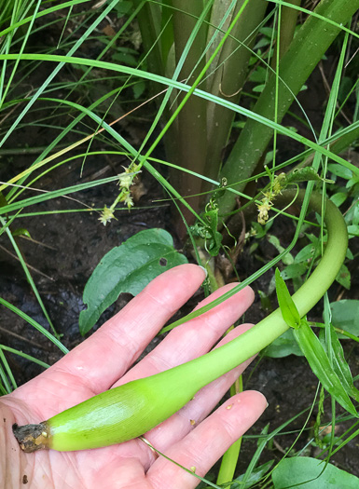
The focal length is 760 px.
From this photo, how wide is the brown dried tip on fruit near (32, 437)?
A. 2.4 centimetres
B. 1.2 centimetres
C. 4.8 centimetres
B.
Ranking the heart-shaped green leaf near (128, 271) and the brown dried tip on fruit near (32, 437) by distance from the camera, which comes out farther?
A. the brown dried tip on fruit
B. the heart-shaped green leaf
B.
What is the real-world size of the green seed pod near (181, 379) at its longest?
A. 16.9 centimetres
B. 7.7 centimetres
A.
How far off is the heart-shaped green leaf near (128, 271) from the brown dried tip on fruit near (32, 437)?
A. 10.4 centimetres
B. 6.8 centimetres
A.
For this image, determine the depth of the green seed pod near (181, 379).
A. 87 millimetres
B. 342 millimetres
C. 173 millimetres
B.
